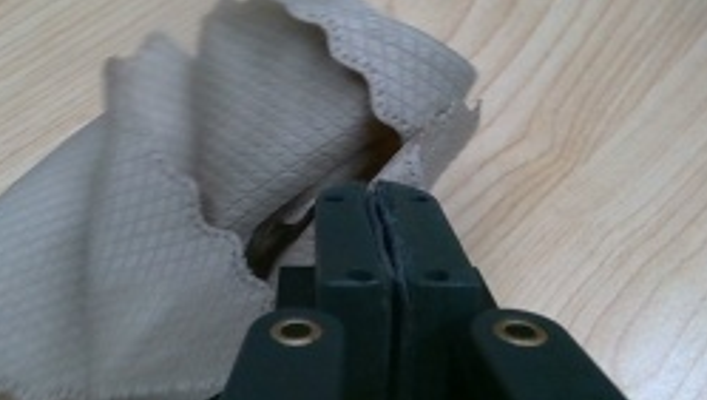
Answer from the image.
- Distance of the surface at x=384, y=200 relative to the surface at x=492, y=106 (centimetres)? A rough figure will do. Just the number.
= 11
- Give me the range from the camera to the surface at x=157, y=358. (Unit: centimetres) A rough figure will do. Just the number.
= 13
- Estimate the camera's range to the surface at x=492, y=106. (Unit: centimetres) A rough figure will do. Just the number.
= 20
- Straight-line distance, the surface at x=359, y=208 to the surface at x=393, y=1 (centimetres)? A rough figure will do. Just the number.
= 14
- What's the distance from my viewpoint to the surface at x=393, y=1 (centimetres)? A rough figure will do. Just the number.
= 22
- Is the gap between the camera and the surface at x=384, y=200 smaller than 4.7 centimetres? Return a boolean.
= false
